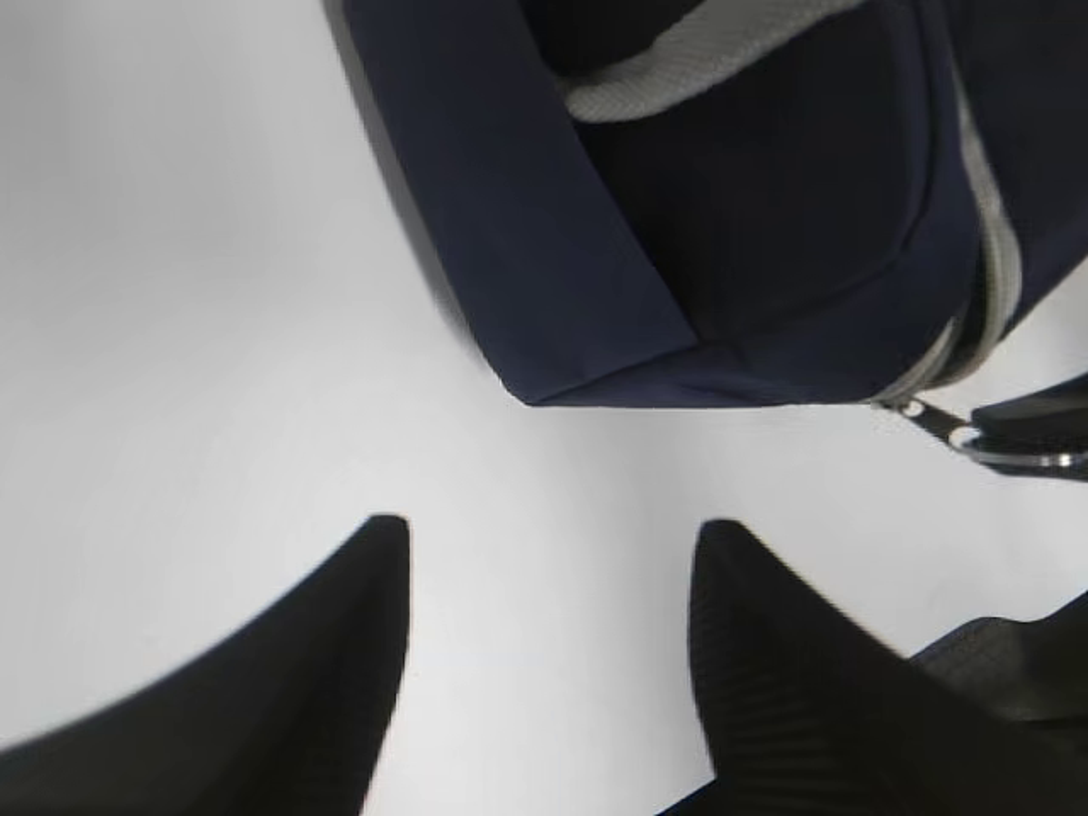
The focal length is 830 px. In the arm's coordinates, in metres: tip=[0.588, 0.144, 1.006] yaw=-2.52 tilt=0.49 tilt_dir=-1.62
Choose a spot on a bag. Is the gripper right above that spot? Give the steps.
Bag: pixel (748, 204)
Where the gripper would land: (372, 460)
Gap right in the picture ≈ 0.063 m
Gap up in the picture ≈ 0.073 m
Picture right, in the arm's axes = (cos(yaw), sin(yaw)) = (cos(-2.52), sin(-2.52)) = (-0.813, -0.582)
Picture up, in the arm's axes = (-sin(yaw), cos(yaw)) = (0.582, -0.813)
Move = gap right × picture right + gap up × picture up = 0.063 × (-0.813, -0.582) + 0.073 × (0.582, -0.813) = (-0.009, -0.096) m
Goal = tip + move = (0.588, 0.144) + (-0.009, -0.096) = (0.579, 0.048) m
Distance to move = √((-0.009)² + (-0.096)²) = 0.096 m
Lined up (within 0.02 m)? 0.096 ≥ 0.02, so no
